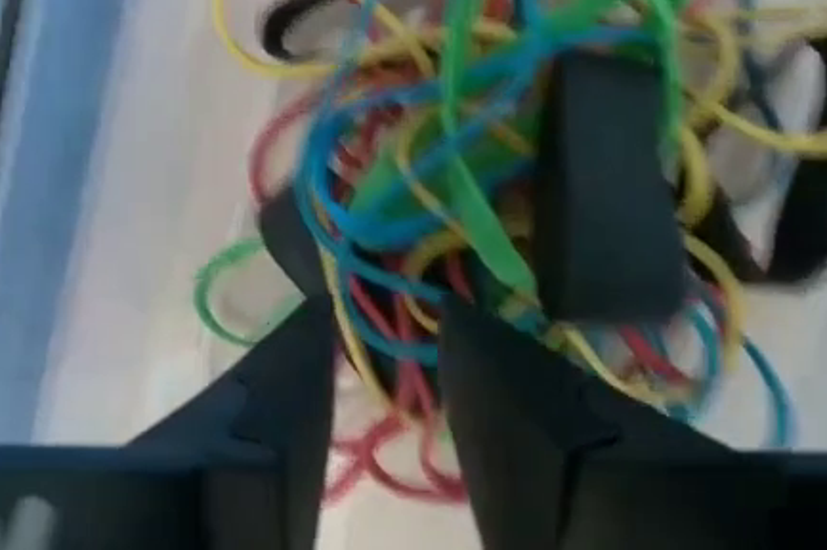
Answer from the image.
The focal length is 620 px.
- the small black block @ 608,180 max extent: 4.1 cm.
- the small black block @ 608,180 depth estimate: 9.3 cm.
